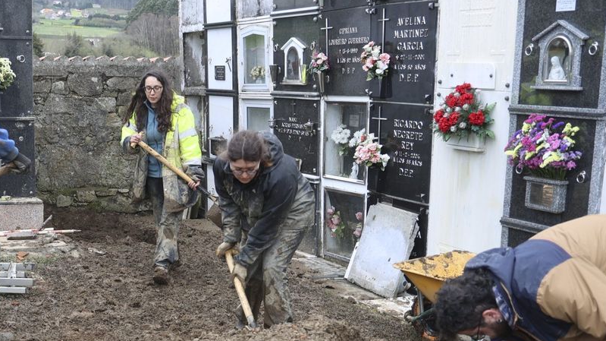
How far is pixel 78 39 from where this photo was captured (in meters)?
21.7

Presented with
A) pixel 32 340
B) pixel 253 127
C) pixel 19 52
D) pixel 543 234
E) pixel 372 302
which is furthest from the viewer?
pixel 253 127

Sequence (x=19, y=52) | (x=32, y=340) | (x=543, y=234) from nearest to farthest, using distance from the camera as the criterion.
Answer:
(x=543, y=234)
(x=32, y=340)
(x=19, y=52)

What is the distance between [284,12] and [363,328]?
3.92 meters

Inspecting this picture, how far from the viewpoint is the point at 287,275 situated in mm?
6993

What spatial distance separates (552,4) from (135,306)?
364cm

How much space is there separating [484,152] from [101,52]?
15678 millimetres

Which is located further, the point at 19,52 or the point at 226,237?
the point at 19,52

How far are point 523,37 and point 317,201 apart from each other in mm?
3085

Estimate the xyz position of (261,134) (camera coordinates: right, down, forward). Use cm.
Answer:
(-24, -21, 442)

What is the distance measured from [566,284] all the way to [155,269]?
4.38 m

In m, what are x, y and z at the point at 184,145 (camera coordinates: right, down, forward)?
(-1.00, -0.21, 6.46)

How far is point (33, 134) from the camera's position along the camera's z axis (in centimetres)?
805

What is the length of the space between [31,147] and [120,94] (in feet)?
7.32

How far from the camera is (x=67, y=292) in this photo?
19.5ft

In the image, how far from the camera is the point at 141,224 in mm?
9247

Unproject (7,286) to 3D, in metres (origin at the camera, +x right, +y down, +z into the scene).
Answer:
(-2.25, 0.88, 5.73)

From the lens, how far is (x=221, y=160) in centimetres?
444

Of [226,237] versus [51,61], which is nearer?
[226,237]

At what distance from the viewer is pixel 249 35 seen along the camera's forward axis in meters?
9.00

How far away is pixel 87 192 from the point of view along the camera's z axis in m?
9.98

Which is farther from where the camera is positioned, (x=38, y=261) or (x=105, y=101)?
(x=105, y=101)

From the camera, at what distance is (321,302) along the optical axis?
20.1 feet
